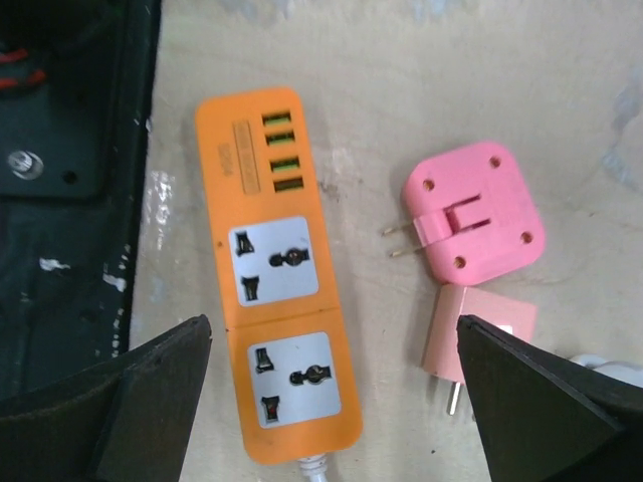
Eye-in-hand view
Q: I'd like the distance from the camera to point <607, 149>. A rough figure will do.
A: Approx. 23 cm.
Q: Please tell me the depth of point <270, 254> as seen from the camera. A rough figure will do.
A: Approx. 19 cm.
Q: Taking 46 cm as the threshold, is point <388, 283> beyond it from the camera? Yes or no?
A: No.
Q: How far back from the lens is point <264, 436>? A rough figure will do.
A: Approx. 18 cm.
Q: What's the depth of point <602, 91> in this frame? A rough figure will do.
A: Approx. 24 cm.
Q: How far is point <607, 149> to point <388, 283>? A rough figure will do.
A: Approx. 14 cm.
